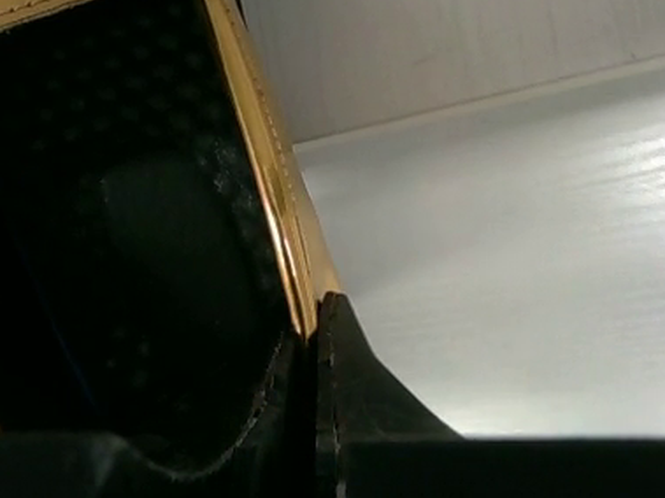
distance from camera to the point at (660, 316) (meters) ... 0.241
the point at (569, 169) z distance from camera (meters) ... 0.248
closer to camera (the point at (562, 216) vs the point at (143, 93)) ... point at (143, 93)
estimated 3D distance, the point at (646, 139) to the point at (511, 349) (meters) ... 0.089
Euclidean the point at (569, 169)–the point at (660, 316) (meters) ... 0.060
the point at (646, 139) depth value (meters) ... 0.240
